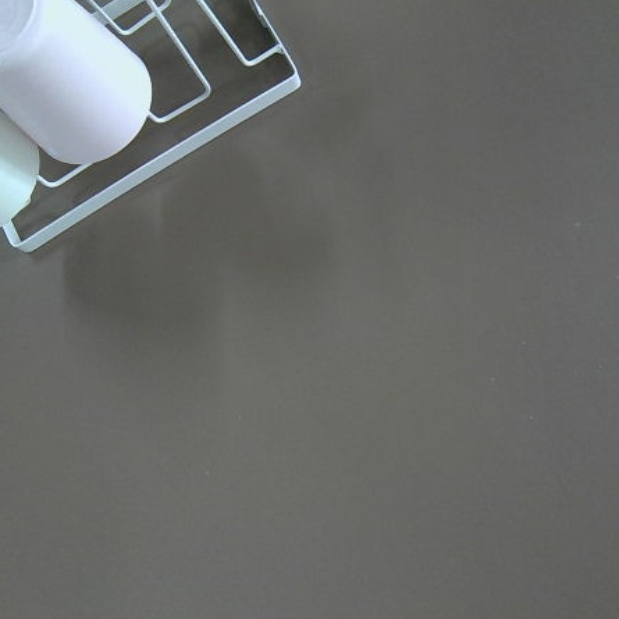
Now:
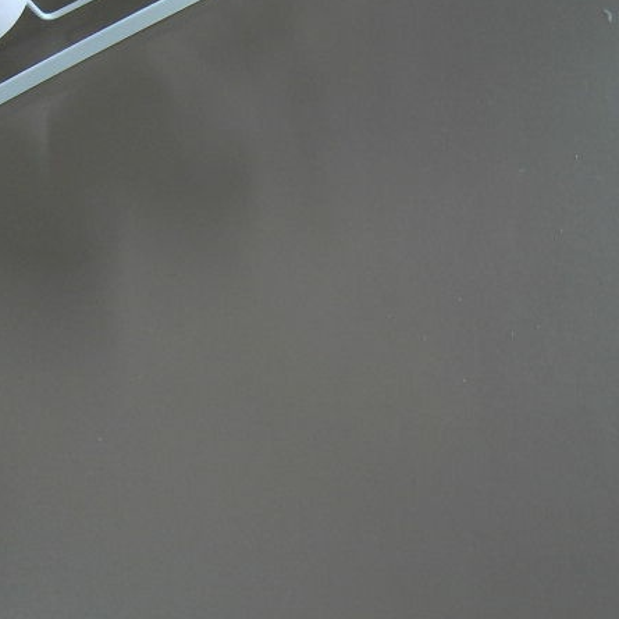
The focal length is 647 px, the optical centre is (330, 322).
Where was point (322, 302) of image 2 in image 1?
[396, 350]
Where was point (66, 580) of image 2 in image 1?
[176, 601]
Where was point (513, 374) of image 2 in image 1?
[578, 413]
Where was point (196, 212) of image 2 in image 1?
[284, 275]
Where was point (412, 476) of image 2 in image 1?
[484, 509]
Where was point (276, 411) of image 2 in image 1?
[357, 449]
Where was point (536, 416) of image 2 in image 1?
[601, 452]
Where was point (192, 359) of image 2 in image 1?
[283, 403]
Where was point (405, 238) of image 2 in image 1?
[470, 290]
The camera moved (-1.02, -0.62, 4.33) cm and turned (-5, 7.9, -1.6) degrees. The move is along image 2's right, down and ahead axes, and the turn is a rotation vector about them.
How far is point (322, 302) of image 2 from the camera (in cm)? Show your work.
Match in image 1: (396, 350)
Lens distortion: small
With the camera's turn undone = (396, 350) rotated by (5, -7.9, 1.6) degrees = (306, 294)
Shift in x = 306 - 322 = -16 px
Pixels from centre = 306 - 330 = -24 px
Depth = (focal length · move right - pixels from centre · move ahead) / shift = (647 · (-1.02) - (-24) · 4.33) / (-16) = (-659.94 - (-103.92)) / (-16) = -556.02 / (-16) = 34.8 cm
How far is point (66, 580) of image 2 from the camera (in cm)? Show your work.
Match in image 1: (176, 601)
Lens distortion: small
With the camera's turn undone = (176, 601) rotated by (5, -7.9, 1.6) degrees = (78, 541)
Shift in y = 541 - 580 = -39 px
Pixels from centre = 541 - 322 = 219 px
Depth = (focal length · move down - pixels from centre · move ahead) / shift = (647 · (-0.62) - 219 · 4.33) / (-39) = (-401.14 - 948.27) / (-39) = -1349.41 / (-39) = 34.6 cm
